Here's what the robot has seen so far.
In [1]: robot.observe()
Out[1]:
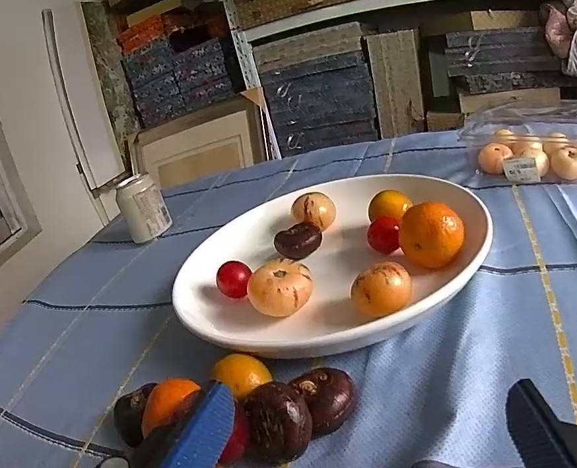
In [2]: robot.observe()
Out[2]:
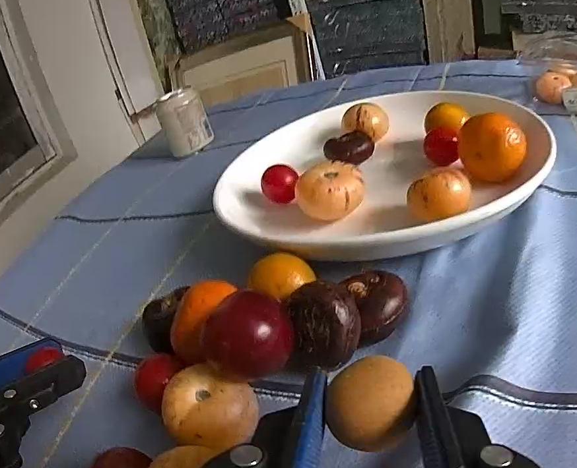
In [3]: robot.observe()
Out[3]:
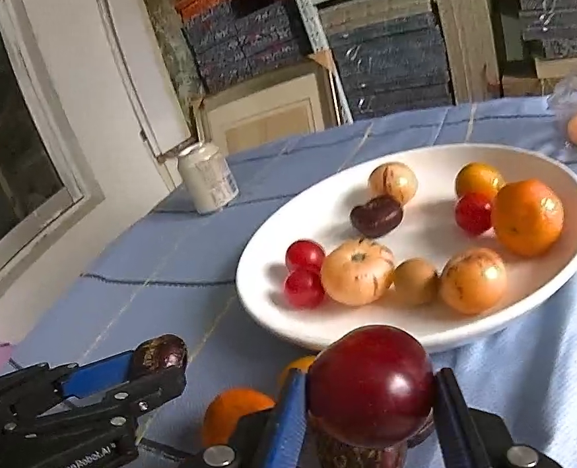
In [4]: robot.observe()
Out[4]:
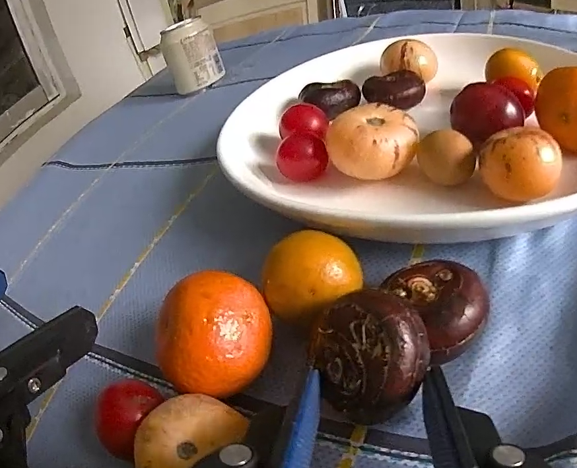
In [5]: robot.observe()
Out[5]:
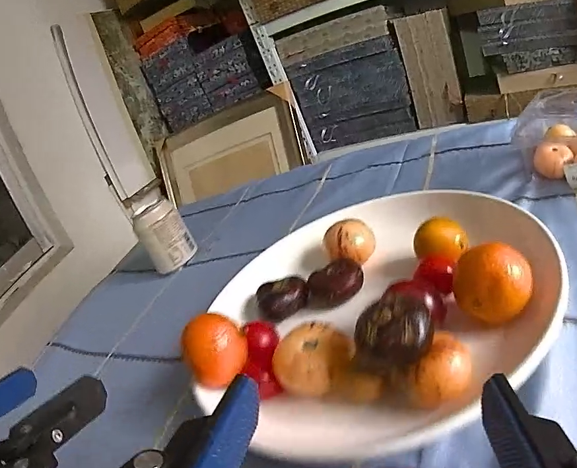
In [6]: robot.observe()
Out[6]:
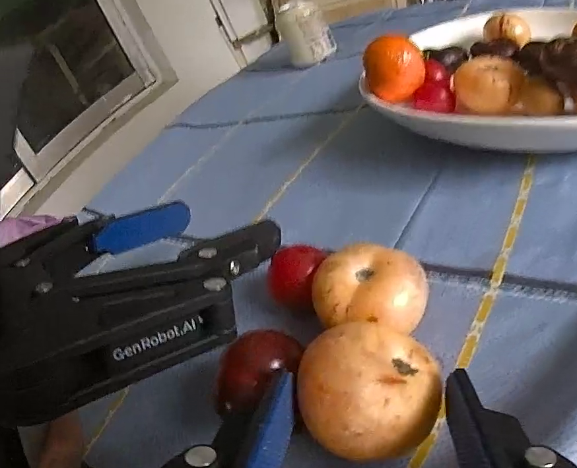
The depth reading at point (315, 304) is 6.1 in.
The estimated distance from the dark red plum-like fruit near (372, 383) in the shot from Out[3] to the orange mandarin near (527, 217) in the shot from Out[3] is 6.5 in.
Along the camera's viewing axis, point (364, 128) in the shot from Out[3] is 24.2 in out.
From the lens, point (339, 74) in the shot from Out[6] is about 17.1 in away.
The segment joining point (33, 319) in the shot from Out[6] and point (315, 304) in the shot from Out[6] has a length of 4.1 in.
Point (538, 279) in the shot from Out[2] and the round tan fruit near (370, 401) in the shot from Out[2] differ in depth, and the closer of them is the round tan fruit near (370, 401) in the shot from Out[2].
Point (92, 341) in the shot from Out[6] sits 3.9 in from the camera.
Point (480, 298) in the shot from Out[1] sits 9.6 in from the camera.
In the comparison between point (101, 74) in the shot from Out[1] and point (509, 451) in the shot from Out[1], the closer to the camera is point (509, 451) in the shot from Out[1].
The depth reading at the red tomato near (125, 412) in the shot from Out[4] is 5.1 in.
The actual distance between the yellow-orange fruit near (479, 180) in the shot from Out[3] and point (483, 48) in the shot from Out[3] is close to 44.6 in.
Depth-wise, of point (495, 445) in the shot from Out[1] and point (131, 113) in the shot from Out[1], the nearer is point (495, 445) in the shot from Out[1].
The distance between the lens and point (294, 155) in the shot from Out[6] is 12.6 in.
